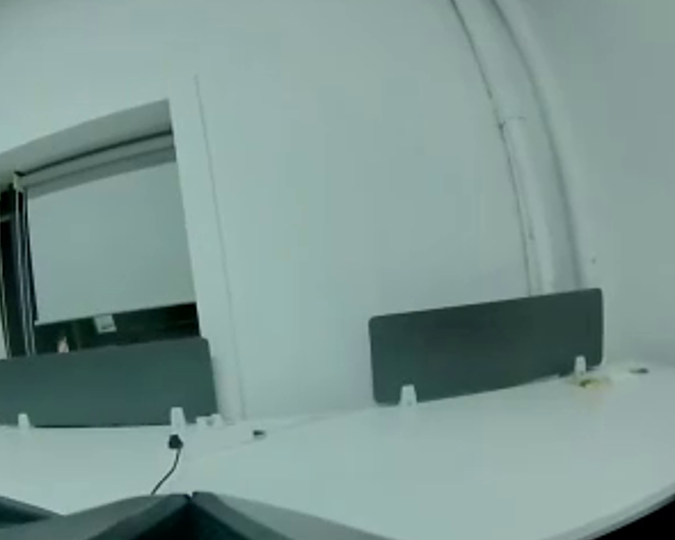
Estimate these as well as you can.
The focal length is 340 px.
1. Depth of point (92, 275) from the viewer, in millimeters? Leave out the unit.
1029
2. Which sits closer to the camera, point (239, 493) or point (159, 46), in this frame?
point (239, 493)
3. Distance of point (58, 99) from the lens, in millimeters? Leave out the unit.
901
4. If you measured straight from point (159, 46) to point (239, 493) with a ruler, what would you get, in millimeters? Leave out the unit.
1322
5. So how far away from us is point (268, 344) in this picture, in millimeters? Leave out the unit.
971
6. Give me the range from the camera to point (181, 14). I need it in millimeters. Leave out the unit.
1026
